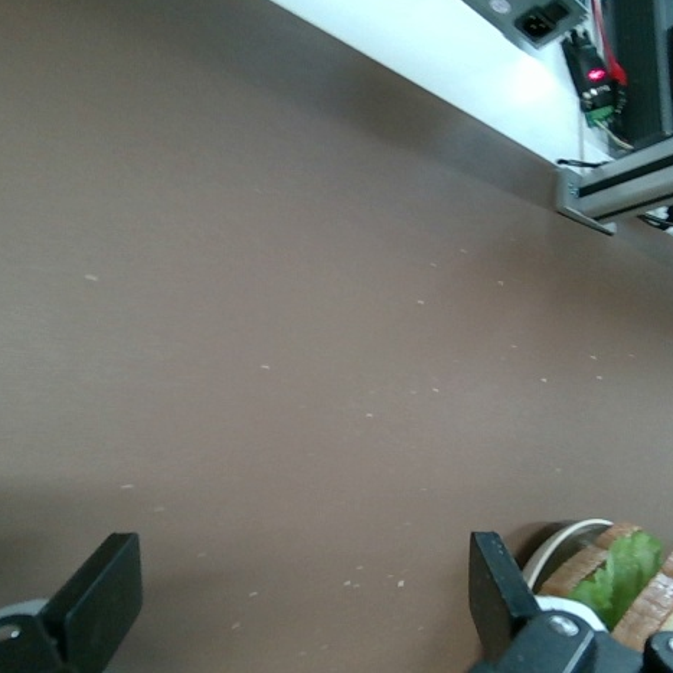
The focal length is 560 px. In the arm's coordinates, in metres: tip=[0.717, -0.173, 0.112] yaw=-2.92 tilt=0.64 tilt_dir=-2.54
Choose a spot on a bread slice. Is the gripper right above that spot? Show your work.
Bread slice: pixel (672, 601)
Spot straight below the gripper: (172, 495)
Error right in the image ≈ 0.259 m
Error up in the image ≈ -0.074 m
Image right, in the arm's axes = (cos(yaw), sin(yaw)) = (cos(-2.92), sin(-2.92)) = (-0.976, -0.220)
Image up, in the arm's axes = (-sin(yaw), cos(yaw)) = (0.220, -0.976)
Move = error right * image right + error up * image up = 0.259 * (-0.976, -0.220) + (-0.074) * (0.220, -0.976) = (-0.269, 0.015) m
Goal = tip + move = (0.717, -0.173) + (-0.269, 0.015) = (0.448, -0.158) m
Length of the move = sqrt((-0.269)^2 + 0.015^2) = 0.269 m
Lined up (within 0.02 m)? 0.269 >= 0.02, so no
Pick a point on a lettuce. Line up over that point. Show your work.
Lettuce: pixel (611, 590)
Spot straight below the gripper: (172, 495)
Error right in the image ≈ 0.254 m
Error up in the image ≈ -0.075 m
Image right, in the arm's axes = (cos(yaw), sin(yaw)) = (cos(-2.92), sin(-2.92)) = (-0.976, -0.220)
Image up, in the arm's axes = (-sin(yaw), cos(yaw)) = (0.220, -0.976)
Move = error right * image right + error up * image up = 0.254 * (-0.976, -0.220) + (-0.075) * (0.220, -0.976) = (-0.264, 0.017) m
Goal = tip + move = (0.717, -0.173) + (-0.264, 0.017) = (0.453, -0.156) m
Length of the move = sqrt((-0.264)^2 + 0.017^2) = 0.265 m
Lined up already (within 0.02 m)? 0.265 >= 0.02, so no
